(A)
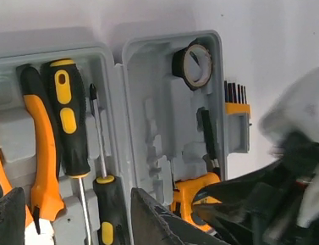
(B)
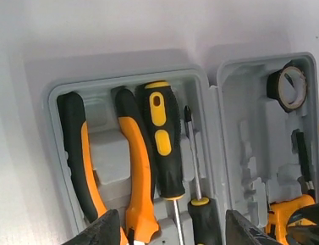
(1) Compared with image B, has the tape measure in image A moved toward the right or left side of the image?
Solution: left
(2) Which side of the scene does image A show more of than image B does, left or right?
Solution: right
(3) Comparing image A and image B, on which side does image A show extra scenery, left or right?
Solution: right
